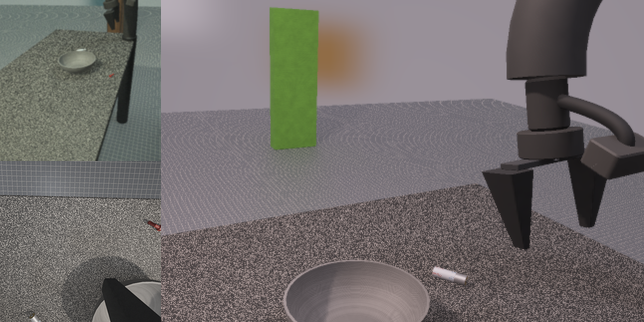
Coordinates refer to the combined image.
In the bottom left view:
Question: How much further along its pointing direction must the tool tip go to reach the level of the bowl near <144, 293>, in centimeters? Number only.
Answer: 11.5

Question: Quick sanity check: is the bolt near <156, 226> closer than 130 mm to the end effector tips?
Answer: no

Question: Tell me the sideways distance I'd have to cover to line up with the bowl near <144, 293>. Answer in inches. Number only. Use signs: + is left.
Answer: -7.1

